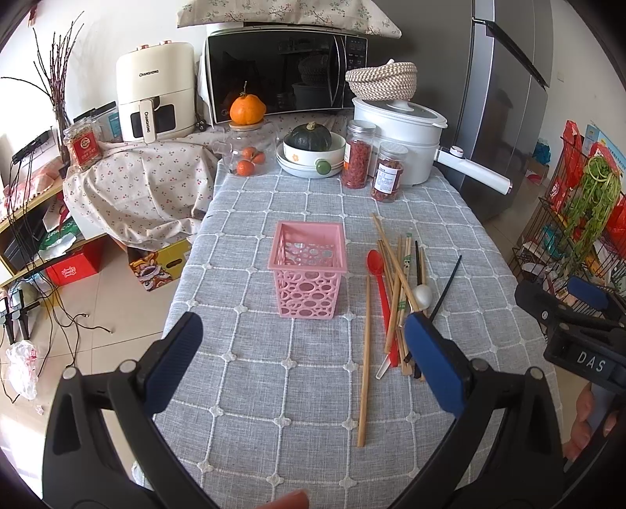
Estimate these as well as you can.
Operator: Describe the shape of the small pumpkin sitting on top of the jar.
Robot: Round
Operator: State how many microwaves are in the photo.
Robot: One
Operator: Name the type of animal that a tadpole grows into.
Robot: A tadpole grows into an amphibian such as a frog or toad.
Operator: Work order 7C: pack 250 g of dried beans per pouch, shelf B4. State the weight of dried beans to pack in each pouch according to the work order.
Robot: Each pouch should be packed with 250 g of dried beans.
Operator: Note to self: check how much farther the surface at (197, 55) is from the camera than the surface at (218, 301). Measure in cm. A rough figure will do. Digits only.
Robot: 17
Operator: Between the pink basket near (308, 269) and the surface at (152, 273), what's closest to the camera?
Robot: pink basket near (308, 269)
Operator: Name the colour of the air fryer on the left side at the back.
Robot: Cream
